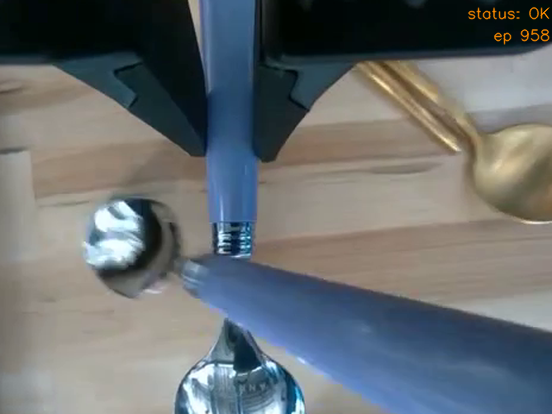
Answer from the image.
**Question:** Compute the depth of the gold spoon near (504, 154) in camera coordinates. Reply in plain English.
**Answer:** Depth: 0.160 metres.

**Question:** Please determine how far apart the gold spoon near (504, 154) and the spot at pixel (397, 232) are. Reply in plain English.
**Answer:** Approximately 0.054 metres.

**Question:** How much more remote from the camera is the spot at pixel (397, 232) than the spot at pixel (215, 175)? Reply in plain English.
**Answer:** 0.063 metres behind.

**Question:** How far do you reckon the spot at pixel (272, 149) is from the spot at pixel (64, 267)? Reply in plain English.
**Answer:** Looks like 0.109 metres.

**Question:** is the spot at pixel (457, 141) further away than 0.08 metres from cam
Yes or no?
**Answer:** Yes

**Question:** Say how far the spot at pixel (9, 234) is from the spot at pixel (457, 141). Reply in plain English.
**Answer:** They're about 0.186 metres apart.

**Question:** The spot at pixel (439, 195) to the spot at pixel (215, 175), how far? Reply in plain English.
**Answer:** I'd say 0.104 metres.

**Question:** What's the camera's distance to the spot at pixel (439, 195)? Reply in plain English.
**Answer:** About 0.161 metres.

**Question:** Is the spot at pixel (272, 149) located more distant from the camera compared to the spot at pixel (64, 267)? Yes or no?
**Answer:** No

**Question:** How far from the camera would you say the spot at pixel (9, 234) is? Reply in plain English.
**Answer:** Close to 0.152 metres.

